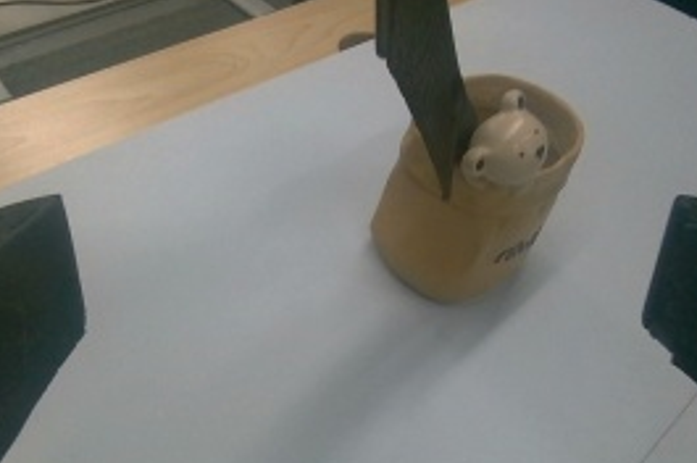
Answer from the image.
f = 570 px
**Which border of the frame, right or left, lies nearest the cup?**
Right

**If the photo were read like a map with north at the top, which of the blade or the bear would be further north?**
The blade

**If the robot must leave behind whichever item appears nearer the top of the photo, which of the cup or the blade does it take?**
The cup

**Suppose a robot drags the cup a little to the right. Relative to the image, is that away from the centre or toward the centre?**
Away from the centre

**If I push the bear from its left side, will it move away from the centre or toward the centre of the photo?**
Away from the centre

**Suppose one were moved onto the camera's line of sight to the other, both keeping their distances. Which of the blade or the cup would do the blocking?**
The blade

